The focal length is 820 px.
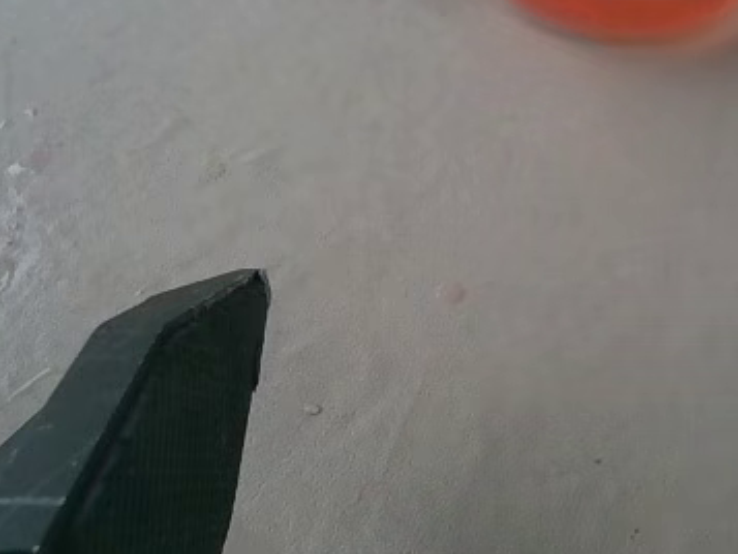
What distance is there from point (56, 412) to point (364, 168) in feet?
0.323

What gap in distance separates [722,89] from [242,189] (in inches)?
3.96

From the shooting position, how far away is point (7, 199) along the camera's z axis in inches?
6.46

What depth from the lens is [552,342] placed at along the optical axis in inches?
5.31

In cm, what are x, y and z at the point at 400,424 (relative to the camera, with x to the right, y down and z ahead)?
(0.5, 2.4, 13.1)

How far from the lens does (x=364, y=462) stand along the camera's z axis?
0.419 ft

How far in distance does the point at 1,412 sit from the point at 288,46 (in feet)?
0.306

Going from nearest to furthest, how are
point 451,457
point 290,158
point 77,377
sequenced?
point 77,377, point 451,457, point 290,158

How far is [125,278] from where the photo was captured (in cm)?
15.2

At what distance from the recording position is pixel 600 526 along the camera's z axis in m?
0.118

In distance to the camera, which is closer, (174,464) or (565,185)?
(174,464)

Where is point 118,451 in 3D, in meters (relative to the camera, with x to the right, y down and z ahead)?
(-0.019, 0.014, 0.066)

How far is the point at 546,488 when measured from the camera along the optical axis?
122 mm

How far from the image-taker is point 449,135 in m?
0.163

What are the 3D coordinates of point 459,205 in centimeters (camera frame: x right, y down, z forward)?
(1.7, -1.3, 15.3)

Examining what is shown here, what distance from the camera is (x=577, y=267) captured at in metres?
0.142

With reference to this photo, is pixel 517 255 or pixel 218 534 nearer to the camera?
pixel 218 534

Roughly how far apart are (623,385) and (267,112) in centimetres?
9.1

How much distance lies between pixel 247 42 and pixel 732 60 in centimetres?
10.7

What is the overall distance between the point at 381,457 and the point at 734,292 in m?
0.068

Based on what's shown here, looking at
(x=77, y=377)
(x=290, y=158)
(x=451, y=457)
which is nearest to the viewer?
(x=77, y=377)

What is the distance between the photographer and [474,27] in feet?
0.589
